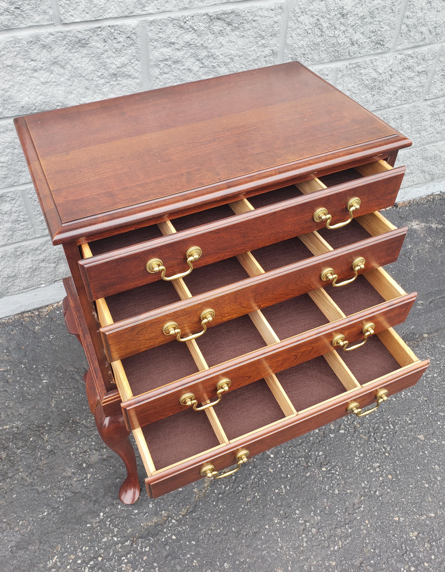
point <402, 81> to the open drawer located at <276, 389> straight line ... 118 cm.
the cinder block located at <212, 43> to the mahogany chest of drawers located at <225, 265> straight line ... 65 cm.
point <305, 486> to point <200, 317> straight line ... 66 cm.
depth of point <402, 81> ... 214 cm.
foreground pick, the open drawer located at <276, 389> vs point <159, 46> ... The open drawer located at <276, 389>.
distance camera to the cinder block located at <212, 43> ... 178 cm.
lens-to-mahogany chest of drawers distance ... 151 cm.
